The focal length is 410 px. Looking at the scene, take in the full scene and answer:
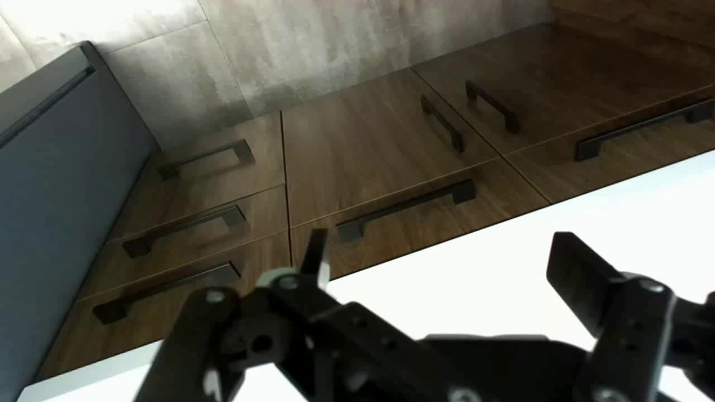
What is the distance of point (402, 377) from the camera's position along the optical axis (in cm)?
7.3

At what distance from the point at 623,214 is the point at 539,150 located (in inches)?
7.46

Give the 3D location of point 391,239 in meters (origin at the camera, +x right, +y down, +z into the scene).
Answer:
(0.046, 0.055, 0.615)

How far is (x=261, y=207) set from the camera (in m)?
0.802

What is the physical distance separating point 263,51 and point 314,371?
48.05 inches

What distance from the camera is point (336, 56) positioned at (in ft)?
4.045

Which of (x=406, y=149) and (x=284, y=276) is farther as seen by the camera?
(x=406, y=149)

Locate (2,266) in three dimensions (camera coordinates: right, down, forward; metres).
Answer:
(-0.550, 0.097, 0.631)

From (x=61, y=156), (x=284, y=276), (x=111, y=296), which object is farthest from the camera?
(x=61, y=156)

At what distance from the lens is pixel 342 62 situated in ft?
4.089

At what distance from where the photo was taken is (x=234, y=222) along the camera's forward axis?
2.543ft

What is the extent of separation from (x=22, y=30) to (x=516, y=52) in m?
1.276

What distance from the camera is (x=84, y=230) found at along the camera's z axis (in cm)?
83.6

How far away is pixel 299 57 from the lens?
1215 mm

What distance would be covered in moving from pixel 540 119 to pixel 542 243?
330mm

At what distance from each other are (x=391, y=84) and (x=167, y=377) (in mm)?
1104

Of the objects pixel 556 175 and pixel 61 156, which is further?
pixel 61 156

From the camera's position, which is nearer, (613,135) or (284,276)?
(284,276)

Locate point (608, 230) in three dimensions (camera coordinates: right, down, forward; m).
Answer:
(0.319, 0.036, 0.529)

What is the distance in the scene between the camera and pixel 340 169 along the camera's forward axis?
2.719 feet

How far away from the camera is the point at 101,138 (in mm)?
1002

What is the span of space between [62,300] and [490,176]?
76.8 cm

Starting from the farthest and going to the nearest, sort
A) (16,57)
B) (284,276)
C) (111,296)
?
(16,57) > (111,296) > (284,276)
